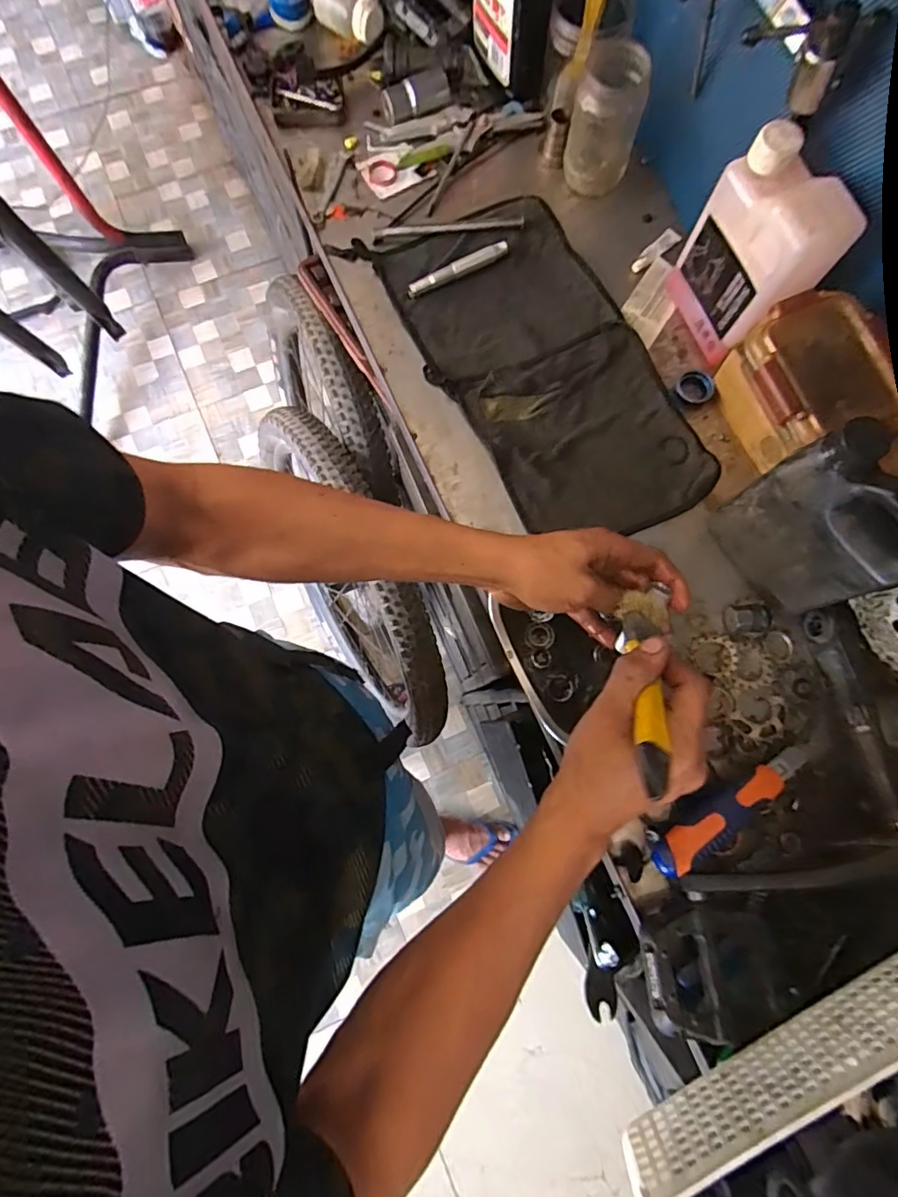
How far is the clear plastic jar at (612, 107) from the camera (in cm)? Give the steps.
Edges: (629, 37), (581, 196)
Real span parallel to the image plane ≈ 18.6 cm
Span in pixels = √((629 - 581)² + (196 - 37)²) = 166 px
Focal length ≈ 530 px
Depth = focal length × real span / span in pixels = 530 × 18.6 / 166 = 59.4 cm
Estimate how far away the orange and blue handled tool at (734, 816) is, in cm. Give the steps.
Edges: (656, 869), (804, 750)
Real span parallel to the image plane ≈ 17.9 cm
Span in pixels = √((804 - 656)² + (869 - 750)²) = 190 px
Depth = focal length × real span / span in pixels = 530 × 17.9 / 190 = 49.9 cm
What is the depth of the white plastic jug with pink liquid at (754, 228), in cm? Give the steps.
Edges: (675, 309), (838, 178)
Real span parallel to the image plane ≈ 20.7 cm
Span in pixels = √((838 - 675)² + (309 - 178)²) = 209 px
Depth = focal length × real span / span in pixels = 530 × 20.7 / 209 = 52.5 cm
